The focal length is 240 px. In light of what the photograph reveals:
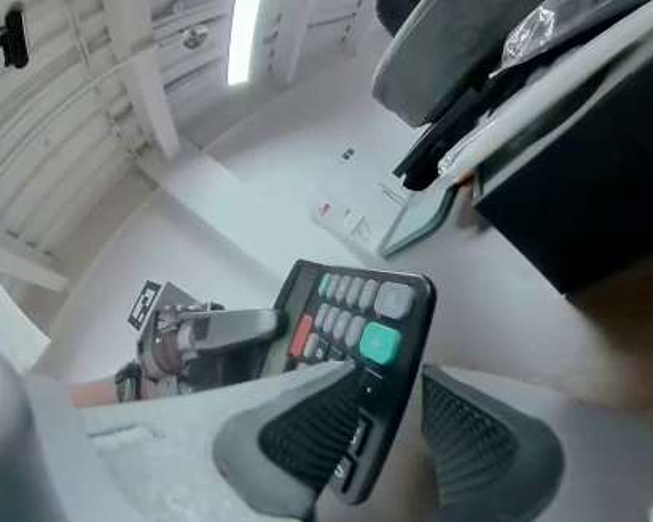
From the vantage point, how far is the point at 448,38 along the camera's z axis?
20.4 cm

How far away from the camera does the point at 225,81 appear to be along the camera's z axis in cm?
244.9

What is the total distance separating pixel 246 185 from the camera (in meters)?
2.39

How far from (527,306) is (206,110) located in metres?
3.49

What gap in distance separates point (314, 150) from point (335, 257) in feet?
4.72

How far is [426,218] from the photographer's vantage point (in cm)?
38.7

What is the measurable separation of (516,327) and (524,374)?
0.120 ft

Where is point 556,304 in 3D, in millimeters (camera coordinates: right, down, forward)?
(141, 31, 106)

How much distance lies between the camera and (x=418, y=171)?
1.021ft

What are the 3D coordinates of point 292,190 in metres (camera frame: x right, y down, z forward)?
(-0.412, -0.810, 2.760)

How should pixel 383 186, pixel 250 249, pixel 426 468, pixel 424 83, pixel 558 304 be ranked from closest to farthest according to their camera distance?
pixel 558 304, pixel 426 468, pixel 424 83, pixel 250 249, pixel 383 186

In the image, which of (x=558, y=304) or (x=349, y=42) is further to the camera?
(x=349, y=42)

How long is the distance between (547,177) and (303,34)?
11.322ft

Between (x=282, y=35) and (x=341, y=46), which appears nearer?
(x=282, y=35)

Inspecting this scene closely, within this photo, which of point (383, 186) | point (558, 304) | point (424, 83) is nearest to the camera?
point (558, 304)

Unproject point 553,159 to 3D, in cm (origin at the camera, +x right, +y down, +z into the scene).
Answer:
(9.1, -4.2, 6.5)

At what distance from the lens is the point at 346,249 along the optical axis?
2.58m

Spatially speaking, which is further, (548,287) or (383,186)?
(383,186)

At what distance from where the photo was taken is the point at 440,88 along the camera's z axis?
0.26 meters

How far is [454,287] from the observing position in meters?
0.23

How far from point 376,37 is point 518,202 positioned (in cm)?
579.0

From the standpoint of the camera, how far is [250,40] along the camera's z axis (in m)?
1.53

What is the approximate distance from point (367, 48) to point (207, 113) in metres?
3.18
